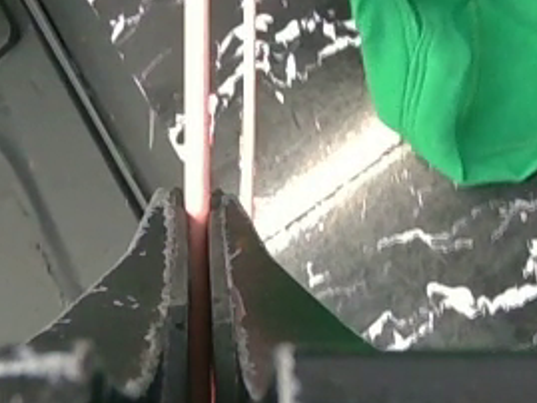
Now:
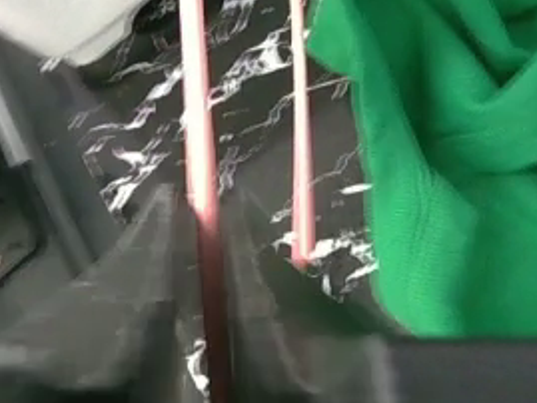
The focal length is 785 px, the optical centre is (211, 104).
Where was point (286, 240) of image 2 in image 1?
[258, 23]
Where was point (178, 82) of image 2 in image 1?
out of view
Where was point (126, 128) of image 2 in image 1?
out of view
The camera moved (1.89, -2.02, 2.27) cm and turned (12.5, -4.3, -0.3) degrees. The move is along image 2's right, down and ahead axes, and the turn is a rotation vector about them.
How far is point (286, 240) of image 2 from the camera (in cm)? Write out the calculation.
Same point in image 1: (258, 23)
Lens distortion: small
With the camera's turn undone = (258, 23) rotated by (-12.5, 4.3, 0.3) degrees = (318, 195)
Disparity in y = 195 − 240 = -45 px
Pixels from centre = 195 − 104 = 91 px
Depth = (focal length × move down − pixels from centre × move ahead) / disparity = (785 × (-2.02) − 91 × 2.27) / (-45) = (-1585.7 − 206.57) / (-45) = -1792.27 / (-45) = 39.8 cm
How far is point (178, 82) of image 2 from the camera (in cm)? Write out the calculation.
Same point in image 1: out of view, so can't triangulate
Depth ≈ 49.3 cm
